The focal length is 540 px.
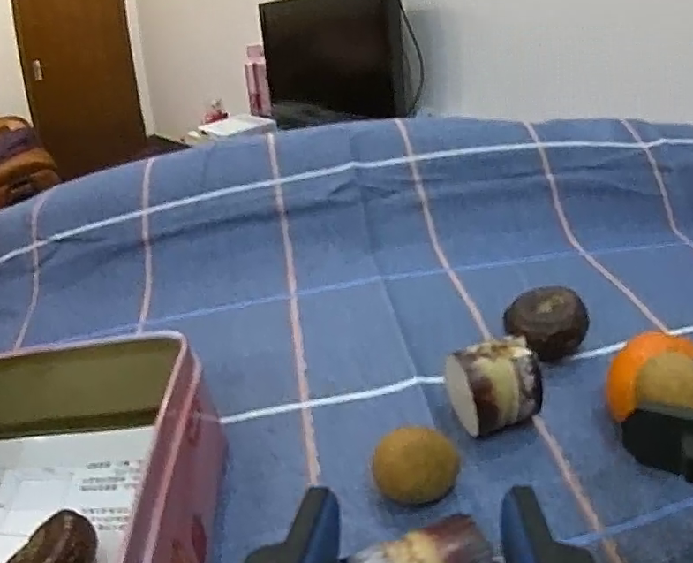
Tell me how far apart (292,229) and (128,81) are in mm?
4310

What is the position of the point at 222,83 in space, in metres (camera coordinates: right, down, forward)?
(-0.718, -1.126, 2.860)

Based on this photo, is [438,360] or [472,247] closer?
[438,360]

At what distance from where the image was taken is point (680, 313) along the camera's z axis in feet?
0.809

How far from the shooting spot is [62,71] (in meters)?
3.536

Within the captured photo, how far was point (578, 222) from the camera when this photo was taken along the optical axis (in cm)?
33.6

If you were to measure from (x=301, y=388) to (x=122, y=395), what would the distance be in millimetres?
77

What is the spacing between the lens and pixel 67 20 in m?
3.409

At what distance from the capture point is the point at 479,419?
181 mm

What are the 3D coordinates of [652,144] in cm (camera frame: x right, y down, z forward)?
(22.6, -11.3, 35.3)

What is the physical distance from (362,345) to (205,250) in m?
0.135

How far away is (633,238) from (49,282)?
39.6 centimetres

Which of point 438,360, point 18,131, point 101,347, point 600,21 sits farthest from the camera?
point 18,131

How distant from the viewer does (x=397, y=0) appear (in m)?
1.424

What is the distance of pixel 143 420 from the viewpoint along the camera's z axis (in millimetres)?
213

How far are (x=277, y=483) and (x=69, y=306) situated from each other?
211 mm

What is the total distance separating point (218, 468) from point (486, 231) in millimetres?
223

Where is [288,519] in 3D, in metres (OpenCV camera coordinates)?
(-0.021, 0.079, 0.169)

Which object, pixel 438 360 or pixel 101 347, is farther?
pixel 438 360

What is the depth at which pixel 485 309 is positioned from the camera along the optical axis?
0.877 ft

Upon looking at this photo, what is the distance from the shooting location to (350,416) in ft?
0.692

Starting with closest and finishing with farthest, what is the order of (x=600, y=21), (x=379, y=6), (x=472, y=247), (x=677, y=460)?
1. (x=677, y=460)
2. (x=472, y=247)
3. (x=600, y=21)
4. (x=379, y=6)

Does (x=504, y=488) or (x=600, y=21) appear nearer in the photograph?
(x=504, y=488)
